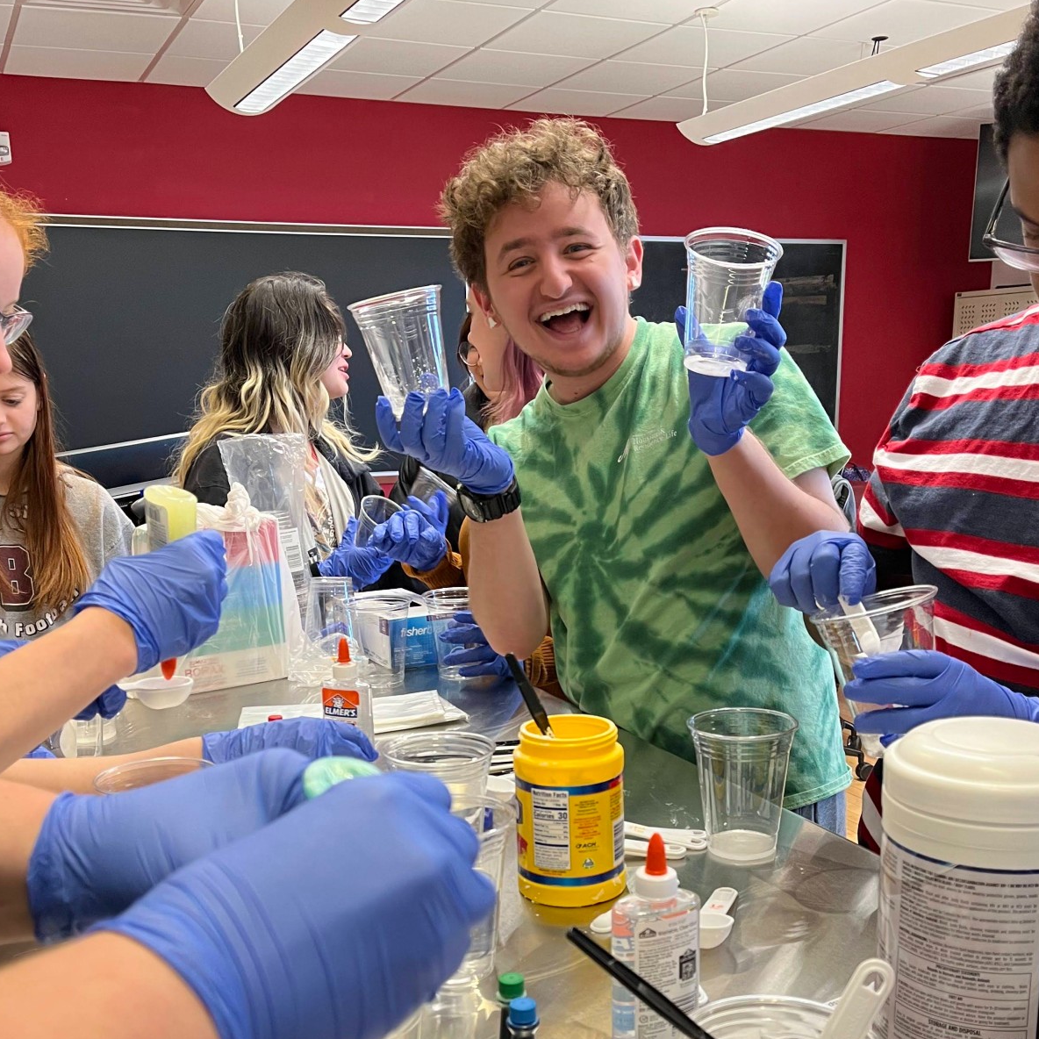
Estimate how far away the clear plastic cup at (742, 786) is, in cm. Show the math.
Edges: (742, 707), (742, 865)
Physical size ≈ 19.9 cm
Size in pixels = 865 - 707 = 158 px
Focal length ≈ 1050 px
Distance = focal length * physical size / size in pixels = 1050 * 19.9 / 158 = 132.2 cm
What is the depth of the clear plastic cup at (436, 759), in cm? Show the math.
Edges: (379, 749), (489, 771)
Physical size ≈ 14.3 cm
Size in pixels = sqrt((489 - 379)^2 + (771 - 749)^2) = 112 px
Distance = focal length * physical size / size in pixels = 1050 * 14.3 / 112 = 134.1 cm
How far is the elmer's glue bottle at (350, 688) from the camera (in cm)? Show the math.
Edges: (340, 635), (371, 741)
Physical size ≈ 18.2 cm
Size in pixels = sqrt((371 - 340)^2 + (741 - 635)^2) = 110 px
Distance = focal length * physical size / size in pixels = 1050 * 18.2 / 110 = 173.7 cm
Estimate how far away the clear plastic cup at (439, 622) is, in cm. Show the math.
Edges: (441, 587), (459, 681)
Physical size ≈ 21.2 cm
Size in pixels = sqrt((459 - 441)^2 + (681 - 587)^2) = 96 px
Distance = focal length * physical size / size in pixels = 1050 * 21.2 / 96 = 231.9 cm
